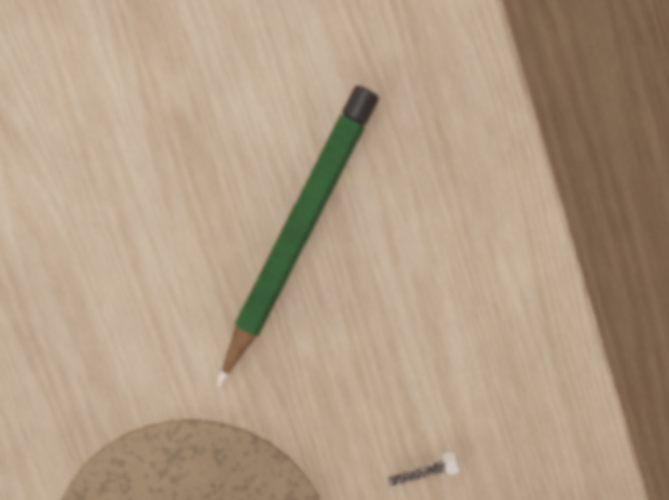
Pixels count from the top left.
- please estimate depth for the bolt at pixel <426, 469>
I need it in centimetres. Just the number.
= 40.2
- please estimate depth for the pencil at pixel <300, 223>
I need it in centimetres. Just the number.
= 38.4
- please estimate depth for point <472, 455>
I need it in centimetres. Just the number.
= 40.7
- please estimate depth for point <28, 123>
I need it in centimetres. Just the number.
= 38.4
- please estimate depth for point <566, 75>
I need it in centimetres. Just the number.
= 124.9
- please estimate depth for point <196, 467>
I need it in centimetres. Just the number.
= 39.7
